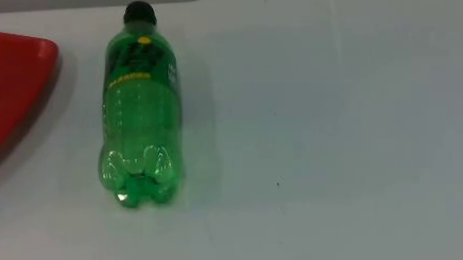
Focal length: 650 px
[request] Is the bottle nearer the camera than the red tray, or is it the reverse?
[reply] Going with the bottle.
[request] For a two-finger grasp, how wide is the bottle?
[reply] I'd put it at 2.4 in.
